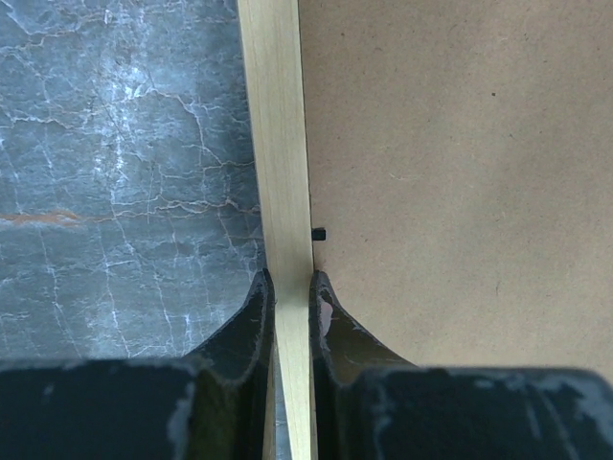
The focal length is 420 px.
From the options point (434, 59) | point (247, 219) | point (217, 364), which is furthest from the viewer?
point (247, 219)

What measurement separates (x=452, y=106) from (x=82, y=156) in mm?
115

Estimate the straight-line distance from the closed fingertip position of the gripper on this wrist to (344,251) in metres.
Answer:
0.022

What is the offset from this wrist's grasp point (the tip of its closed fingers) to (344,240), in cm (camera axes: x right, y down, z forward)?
(1.8, -1.5, 0.0)

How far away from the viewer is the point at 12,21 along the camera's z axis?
109mm

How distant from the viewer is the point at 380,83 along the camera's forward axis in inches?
4.87

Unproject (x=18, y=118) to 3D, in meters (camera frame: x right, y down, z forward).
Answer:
(-0.085, -0.033, 0.119)

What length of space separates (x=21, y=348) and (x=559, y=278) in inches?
8.14

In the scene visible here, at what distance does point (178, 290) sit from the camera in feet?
0.505

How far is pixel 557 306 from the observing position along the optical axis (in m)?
0.166

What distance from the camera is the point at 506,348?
180mm

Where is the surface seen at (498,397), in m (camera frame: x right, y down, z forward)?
(0.015, 0.013, 0.032)

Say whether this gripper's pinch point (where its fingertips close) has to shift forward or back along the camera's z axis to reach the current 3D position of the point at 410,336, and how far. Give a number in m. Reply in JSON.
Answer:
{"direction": "forward", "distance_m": 0.025}

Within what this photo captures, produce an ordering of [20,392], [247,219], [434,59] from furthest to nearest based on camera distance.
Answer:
[247,219] → [434,59] → [20,392]

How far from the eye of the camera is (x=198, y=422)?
32mm

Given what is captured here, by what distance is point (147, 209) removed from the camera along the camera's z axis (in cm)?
13.8

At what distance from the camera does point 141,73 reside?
0.393ft

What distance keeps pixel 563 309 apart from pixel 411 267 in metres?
0.067

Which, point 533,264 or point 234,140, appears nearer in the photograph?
point 234,140

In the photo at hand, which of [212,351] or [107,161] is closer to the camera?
[212,351]

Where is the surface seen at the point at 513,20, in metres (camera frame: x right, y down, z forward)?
(0.061, -0.062, 0.123)

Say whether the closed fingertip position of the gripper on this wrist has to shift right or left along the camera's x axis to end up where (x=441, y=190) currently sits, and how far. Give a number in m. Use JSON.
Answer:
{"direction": "right", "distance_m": 0.050}

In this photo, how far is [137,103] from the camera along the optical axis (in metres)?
0.123

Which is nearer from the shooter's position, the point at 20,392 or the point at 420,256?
the point at 20,392

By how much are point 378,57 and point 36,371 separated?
0.378ft

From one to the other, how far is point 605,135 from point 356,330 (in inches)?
4.45

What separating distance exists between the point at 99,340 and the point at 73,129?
0.267 feet
